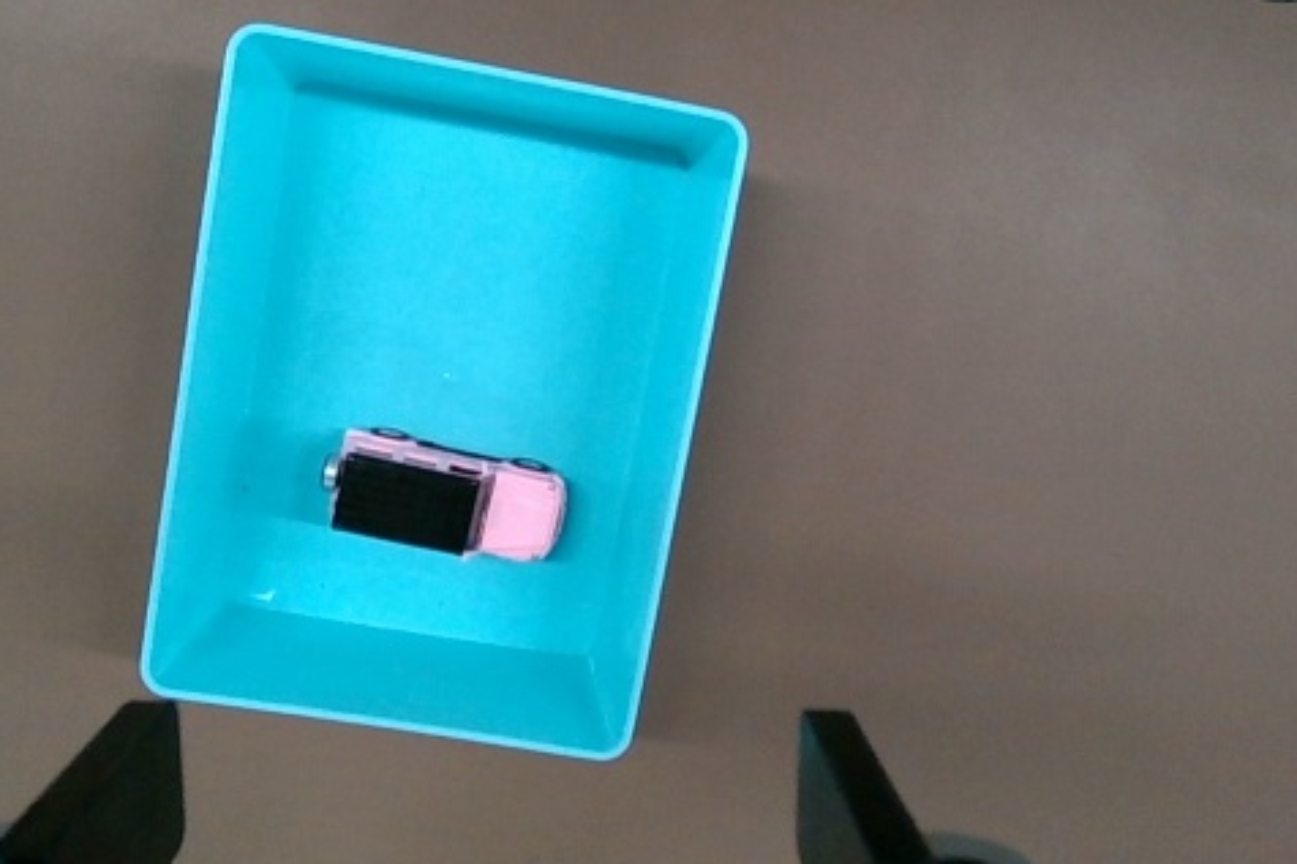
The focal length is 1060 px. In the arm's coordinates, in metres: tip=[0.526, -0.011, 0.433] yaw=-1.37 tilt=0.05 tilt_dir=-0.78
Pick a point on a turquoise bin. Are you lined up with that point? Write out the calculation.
Turquoise bin: at (461, 254)
Going straight down, the gripper lands at: (510, 384)
Gap right in the image ≈ -0.026 m
Gap up in the image ≈ 0.075 m
Image right, in the arm's axes = (cos(yaw), sin(yaw)) = (cos(-1.37), sin(-1.37)) = (0.199, -0.980)
Image up, in the arm's axes = (-sin(yaw), cos(yaw)) = (0.980, 0.199)
Move = gap right × image right + gap up × image up = -0.026 × (0.199, -0.980) + 0.075 × (0.980, 0.199) = (0.068, 0.040) m
New position = tip + move = (0.526, -0.011) + (0.068, 0.040) = (0.594, 0.029) m
Length of the move = √(0.068² + 0.040²) = 0.079 m
Lined up (within 0.02 m)? 0.079 ≥ 0.02, so no
